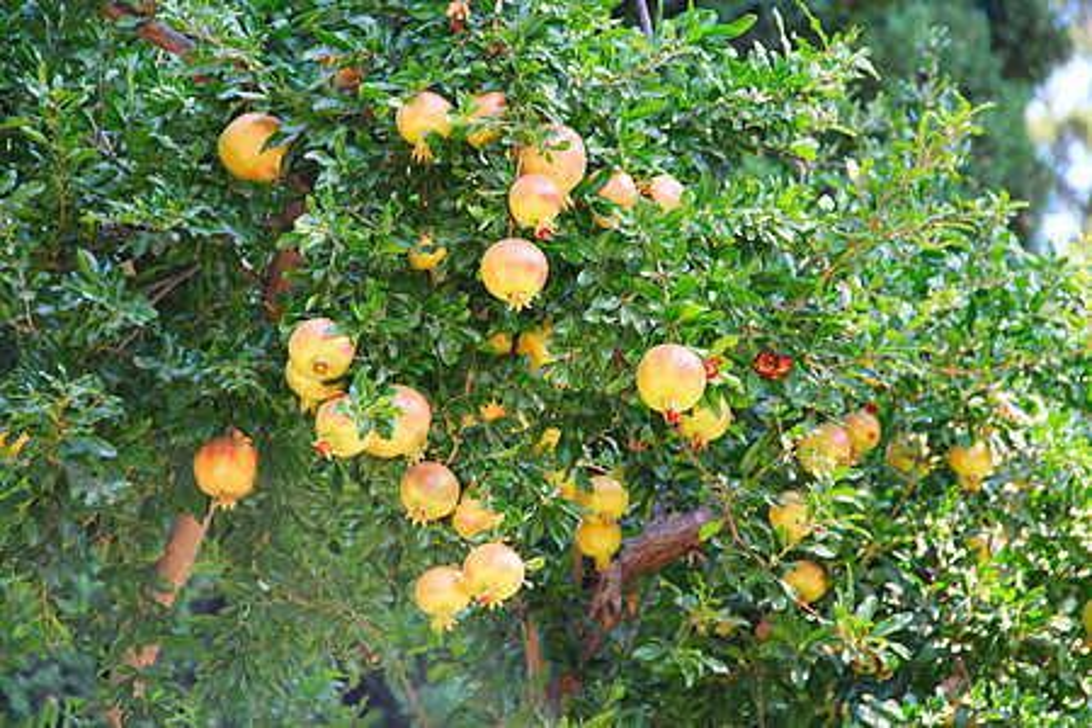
What depth does the camera see the ripe pomegranate located at (670,379) at, in cm? Round it. Return JSON. -> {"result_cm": 201}
Let's figure out how wide the ripe pomegranate located at (670,379) is. In cm, please. Round it. Return JSON. -> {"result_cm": 9}
